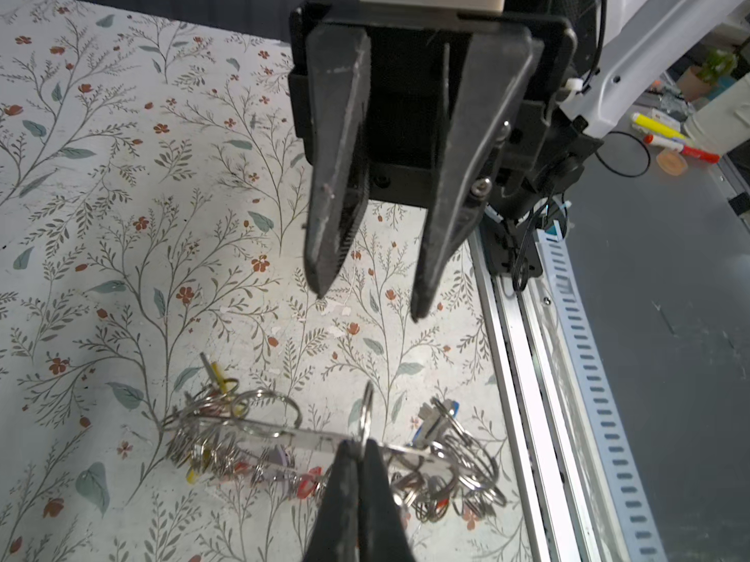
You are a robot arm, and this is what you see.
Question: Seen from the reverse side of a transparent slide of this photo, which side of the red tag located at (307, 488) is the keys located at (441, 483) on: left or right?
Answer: Left

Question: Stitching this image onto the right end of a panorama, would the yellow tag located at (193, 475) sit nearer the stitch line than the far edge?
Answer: Yes

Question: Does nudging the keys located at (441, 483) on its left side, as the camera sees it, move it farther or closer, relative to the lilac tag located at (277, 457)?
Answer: Farther

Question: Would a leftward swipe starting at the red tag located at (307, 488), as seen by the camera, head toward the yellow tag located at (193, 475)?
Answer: Yes

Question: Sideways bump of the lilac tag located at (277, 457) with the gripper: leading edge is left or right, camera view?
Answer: Left

